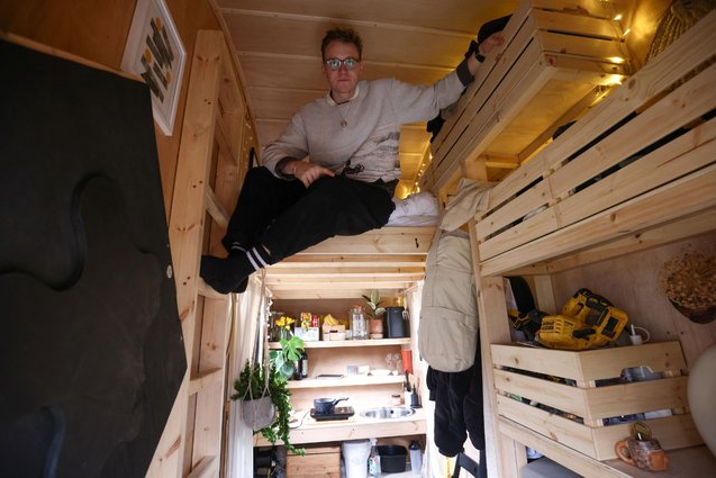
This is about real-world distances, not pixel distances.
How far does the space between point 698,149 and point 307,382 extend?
3.88 m

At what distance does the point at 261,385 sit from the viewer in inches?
89.7

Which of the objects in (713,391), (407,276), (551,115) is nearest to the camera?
(713,391)

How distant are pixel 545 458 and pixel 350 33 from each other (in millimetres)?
2168

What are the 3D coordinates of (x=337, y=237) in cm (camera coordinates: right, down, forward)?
(-12, -1, 209)

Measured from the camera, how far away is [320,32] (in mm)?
1991

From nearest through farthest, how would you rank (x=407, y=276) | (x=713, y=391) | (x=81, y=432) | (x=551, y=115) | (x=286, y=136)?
(x=81, y=432)
(x=713, y=391)
(x=551, y=115)
(x=286, y=136)
(x=407, y=276)

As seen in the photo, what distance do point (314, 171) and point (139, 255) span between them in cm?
88

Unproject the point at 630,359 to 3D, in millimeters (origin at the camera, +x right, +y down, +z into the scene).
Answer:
(843, 372, 1083)

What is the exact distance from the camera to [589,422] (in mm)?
1008

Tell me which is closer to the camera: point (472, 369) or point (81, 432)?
point (81, 432)

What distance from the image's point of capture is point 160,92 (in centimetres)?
112

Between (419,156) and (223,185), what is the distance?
1882 millimetres

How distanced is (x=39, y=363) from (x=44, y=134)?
0.34 meters

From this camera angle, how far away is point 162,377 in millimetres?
896

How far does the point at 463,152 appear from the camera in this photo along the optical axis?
5.70ft

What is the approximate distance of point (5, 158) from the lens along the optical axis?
1.57 ft

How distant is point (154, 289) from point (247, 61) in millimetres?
1839

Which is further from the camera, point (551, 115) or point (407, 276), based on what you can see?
point (407, 276)

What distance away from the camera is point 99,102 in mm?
674

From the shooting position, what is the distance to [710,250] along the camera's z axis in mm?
1114

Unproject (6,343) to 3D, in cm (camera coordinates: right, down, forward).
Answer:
(-46, 14, 45)

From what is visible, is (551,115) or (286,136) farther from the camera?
(286,136)
